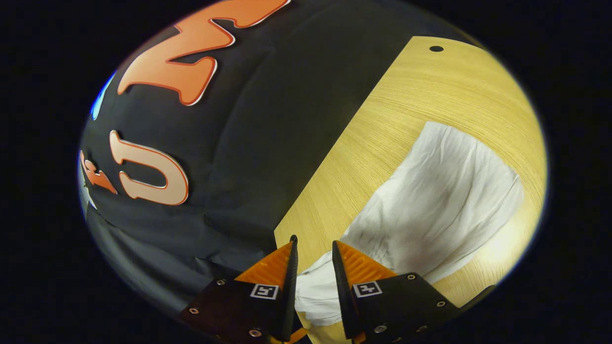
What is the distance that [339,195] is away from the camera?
381 mm

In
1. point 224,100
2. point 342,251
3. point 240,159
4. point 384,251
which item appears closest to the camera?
point 342,251

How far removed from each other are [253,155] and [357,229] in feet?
1.00

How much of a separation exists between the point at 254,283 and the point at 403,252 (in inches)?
8.22

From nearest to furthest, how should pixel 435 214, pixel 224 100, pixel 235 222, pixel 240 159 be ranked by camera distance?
pixel 435 214 → pixel 224 100 → pixel 240 159 → pixel 235 222

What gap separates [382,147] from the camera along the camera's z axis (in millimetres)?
307

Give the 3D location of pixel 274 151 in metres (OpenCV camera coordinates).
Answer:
(-0.080, -0.059, 0.389)

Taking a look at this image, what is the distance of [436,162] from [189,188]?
0.58m

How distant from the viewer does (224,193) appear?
1.397 feet

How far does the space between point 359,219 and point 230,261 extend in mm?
610

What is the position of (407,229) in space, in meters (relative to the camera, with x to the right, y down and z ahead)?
(0.149, 0.096, 0.182)

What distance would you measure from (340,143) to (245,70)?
32.6cm

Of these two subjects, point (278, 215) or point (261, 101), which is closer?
point (261, 101)

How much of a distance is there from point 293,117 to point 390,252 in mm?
361

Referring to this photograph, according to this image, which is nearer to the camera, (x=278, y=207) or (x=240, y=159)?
(x=240, y=159)

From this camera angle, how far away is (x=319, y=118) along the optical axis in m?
0.37

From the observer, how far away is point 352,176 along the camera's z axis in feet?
1.18

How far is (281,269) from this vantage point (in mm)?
92

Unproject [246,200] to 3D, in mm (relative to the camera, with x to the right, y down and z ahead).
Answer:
(-190, 102, 474)

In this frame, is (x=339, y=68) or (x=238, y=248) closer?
(x=339, y=68)

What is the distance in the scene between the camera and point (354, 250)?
0.12 metres

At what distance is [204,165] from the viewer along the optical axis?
1.119ft

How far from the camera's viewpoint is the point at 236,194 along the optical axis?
0.45 metres
